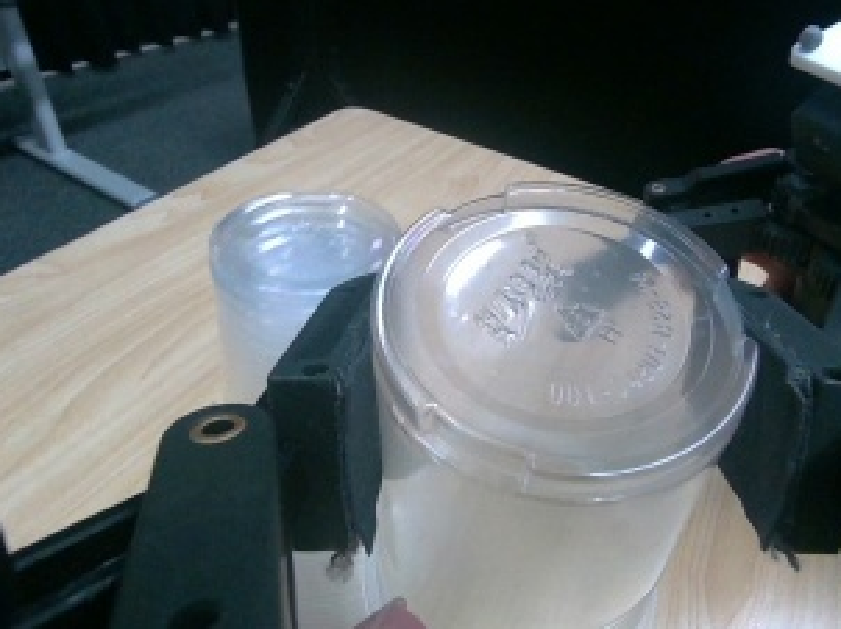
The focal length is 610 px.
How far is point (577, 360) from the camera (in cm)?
8.5
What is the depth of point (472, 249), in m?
0.098
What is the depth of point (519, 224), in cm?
10.3
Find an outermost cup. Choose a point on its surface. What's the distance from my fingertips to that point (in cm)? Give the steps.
Where the fingertips would meet: at (541, 341), depth ≈ 11.4 cm
Outermost cup: at (566, 352), depth ≈ 8.6 cm
Forward = object depth - fingertip depth = 8.6 - 11.4 = -2.8 cm
Right of the fingertips ≈ 0.1 cm
Down from the fingertips ≈ 0.0 cm
Straight-line distance = √(forward² + right² + down²) = √((-2.8)² + 0.1² + 0.0²) = 2.8 cm
